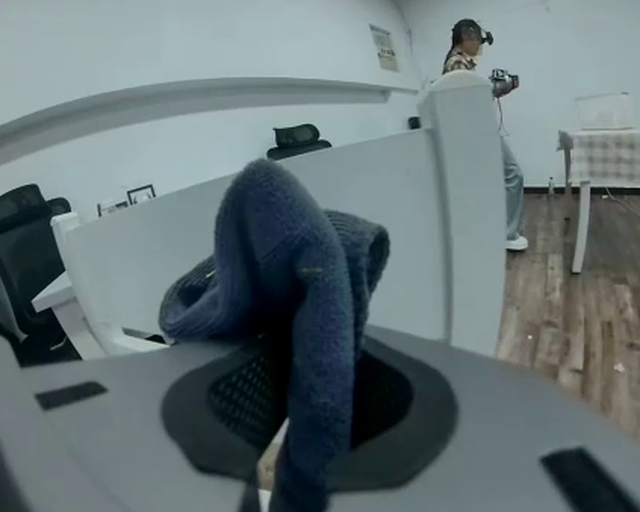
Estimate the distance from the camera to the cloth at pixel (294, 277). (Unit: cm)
6.0 cm.

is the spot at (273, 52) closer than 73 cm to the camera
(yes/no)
No.

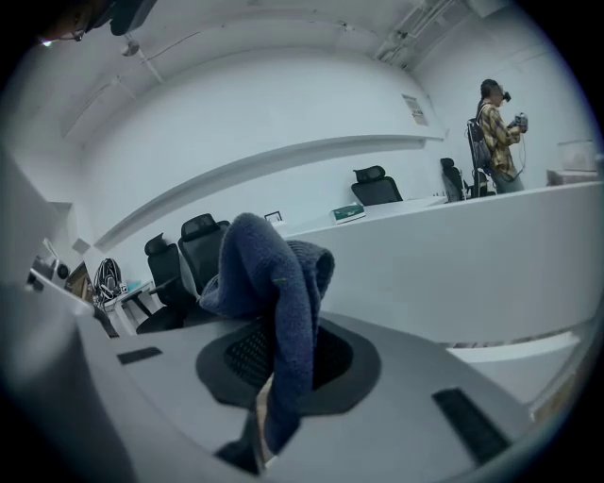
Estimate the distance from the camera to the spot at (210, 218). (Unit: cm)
115.6 cm.

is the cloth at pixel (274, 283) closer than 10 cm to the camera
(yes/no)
Yes.

